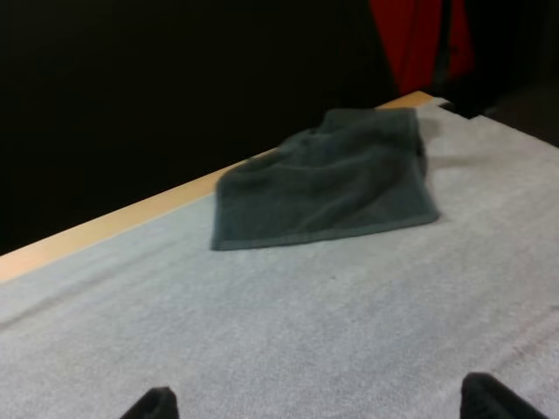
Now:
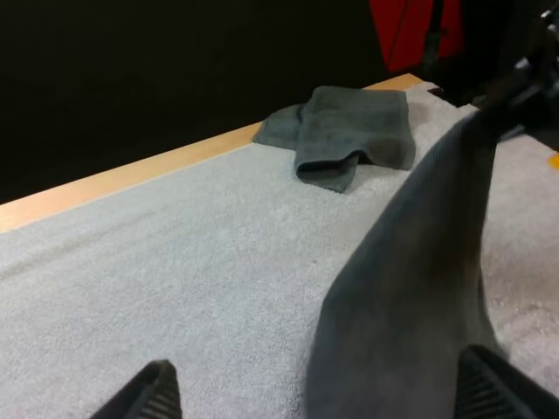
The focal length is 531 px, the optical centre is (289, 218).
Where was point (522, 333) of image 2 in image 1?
[545, 335]
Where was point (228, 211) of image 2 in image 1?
hidden
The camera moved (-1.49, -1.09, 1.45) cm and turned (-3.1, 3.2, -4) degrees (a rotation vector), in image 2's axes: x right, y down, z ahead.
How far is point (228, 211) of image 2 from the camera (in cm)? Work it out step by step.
Match in image 1: hidden, so can't triangulate
Depth ≈ 62.1 cm
